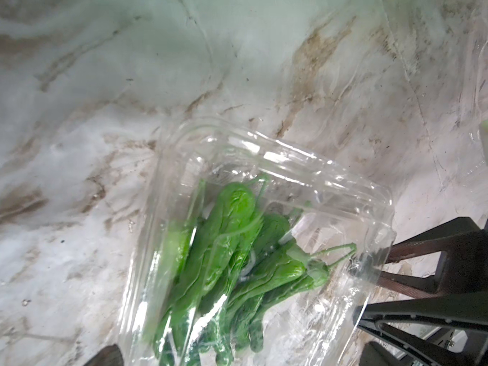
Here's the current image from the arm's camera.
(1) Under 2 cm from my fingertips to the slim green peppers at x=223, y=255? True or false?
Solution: false
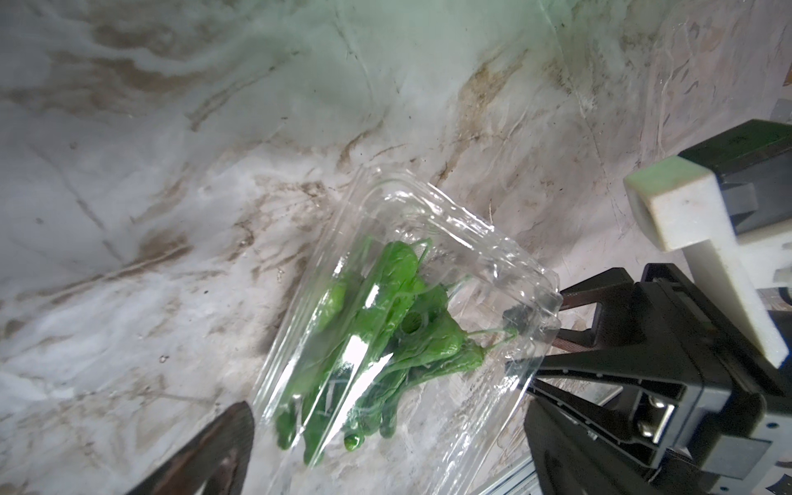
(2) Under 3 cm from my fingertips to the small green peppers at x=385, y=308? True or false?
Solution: false
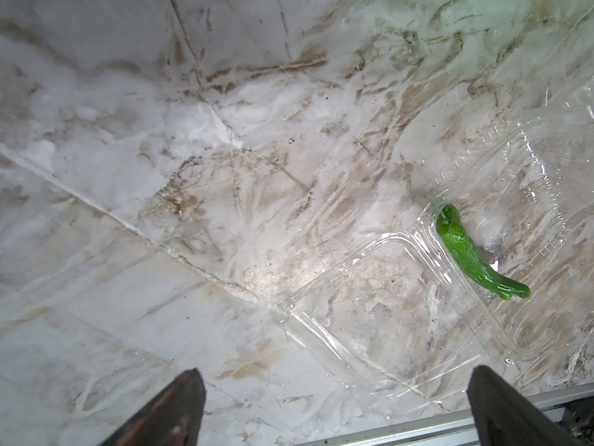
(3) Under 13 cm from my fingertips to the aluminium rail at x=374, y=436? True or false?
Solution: false
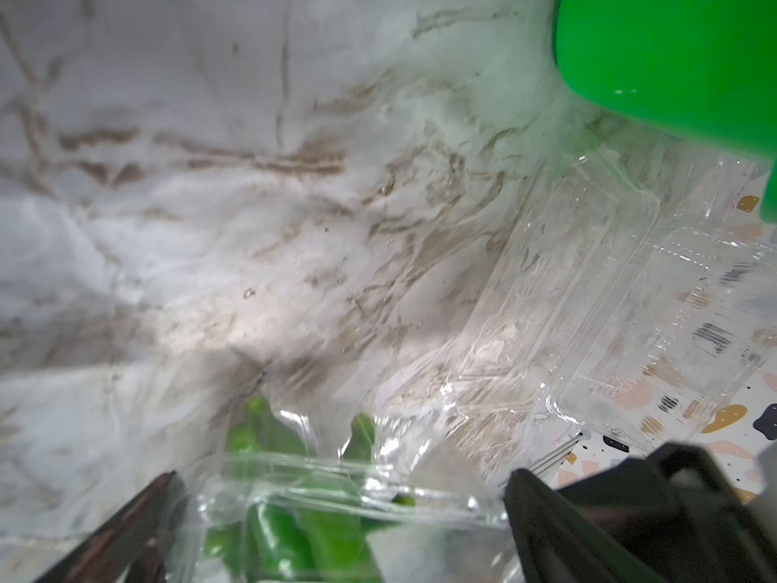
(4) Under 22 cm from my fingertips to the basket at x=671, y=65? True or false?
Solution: true
